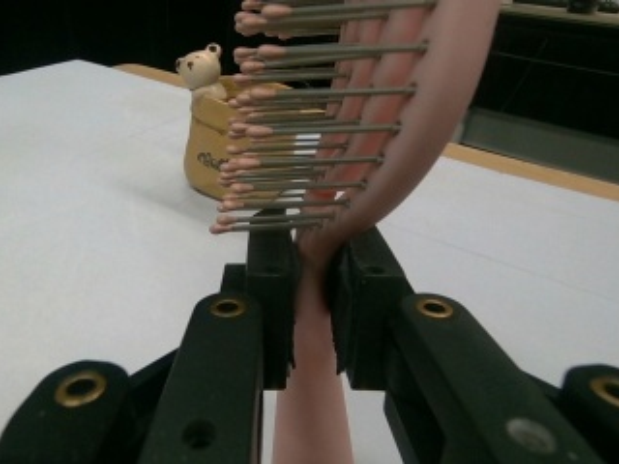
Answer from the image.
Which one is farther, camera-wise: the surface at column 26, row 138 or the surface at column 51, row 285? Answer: surface at column 26, row 138
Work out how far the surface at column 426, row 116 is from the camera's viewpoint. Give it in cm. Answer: 7.2
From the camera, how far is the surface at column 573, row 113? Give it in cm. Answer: 152.2
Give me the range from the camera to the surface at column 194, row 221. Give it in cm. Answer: 28.8
